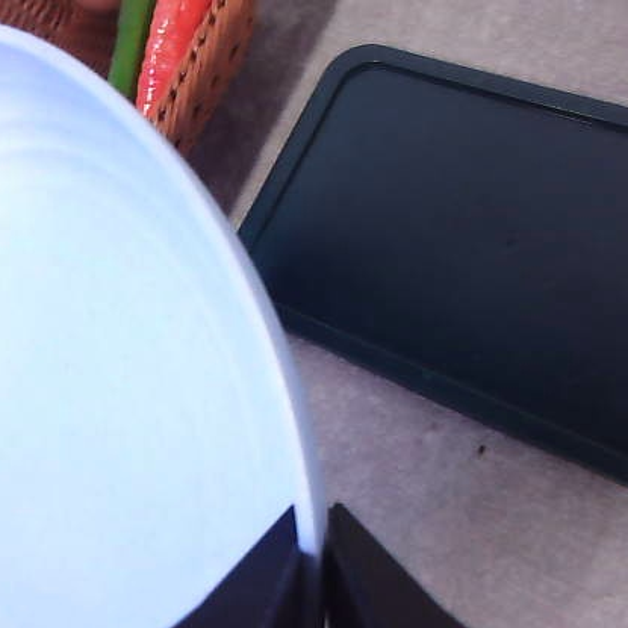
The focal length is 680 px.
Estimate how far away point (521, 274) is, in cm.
32.1
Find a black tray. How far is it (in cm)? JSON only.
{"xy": [559, 264], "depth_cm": 31.6}
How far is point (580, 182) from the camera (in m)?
0.32
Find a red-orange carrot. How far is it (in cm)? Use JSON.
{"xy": [161, 56], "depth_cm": 36.4}
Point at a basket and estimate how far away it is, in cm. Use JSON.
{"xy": [80, 31], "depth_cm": 44.2}
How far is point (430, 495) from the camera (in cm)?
30.9
